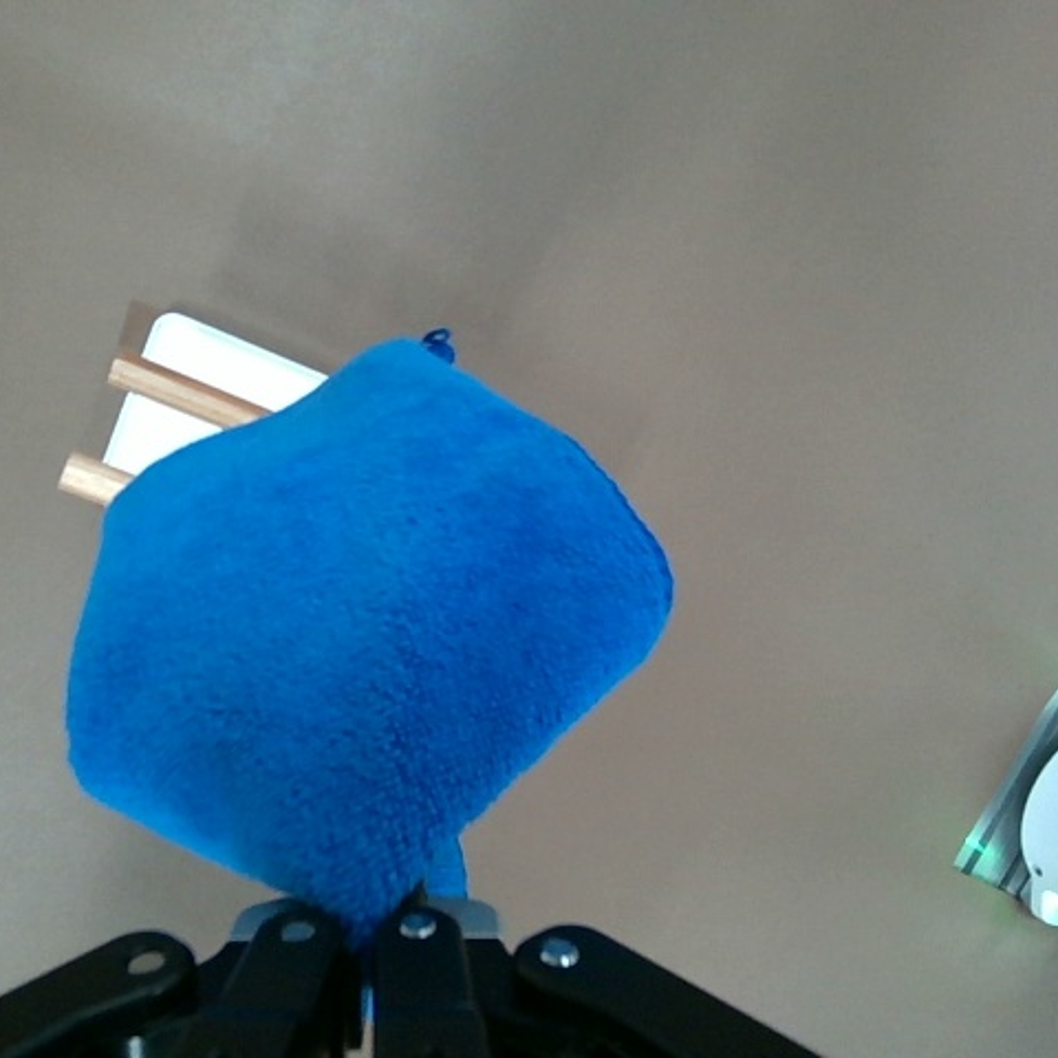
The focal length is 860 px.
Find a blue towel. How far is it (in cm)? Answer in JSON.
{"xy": [362, 600], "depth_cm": 16.1}
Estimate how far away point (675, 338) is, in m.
0.486
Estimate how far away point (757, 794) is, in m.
0.562
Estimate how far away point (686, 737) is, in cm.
54.2
